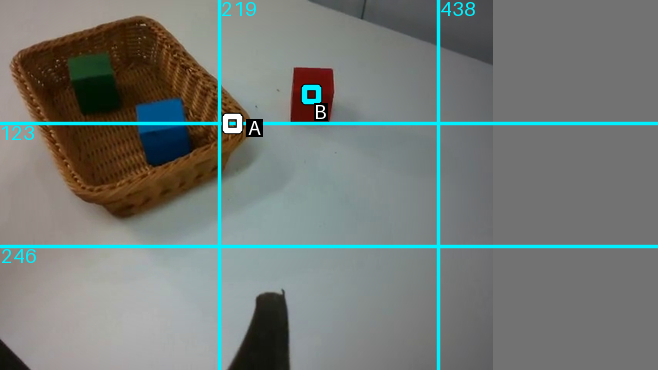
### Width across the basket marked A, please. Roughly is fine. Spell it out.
Twenty centimetres

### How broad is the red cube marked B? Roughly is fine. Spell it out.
Five centimetres

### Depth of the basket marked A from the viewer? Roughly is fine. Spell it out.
Fifty-one centimetres

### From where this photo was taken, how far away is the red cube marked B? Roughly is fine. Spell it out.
Fifty-six centimetres

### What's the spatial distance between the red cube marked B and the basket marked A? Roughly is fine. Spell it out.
Eleven centimetres

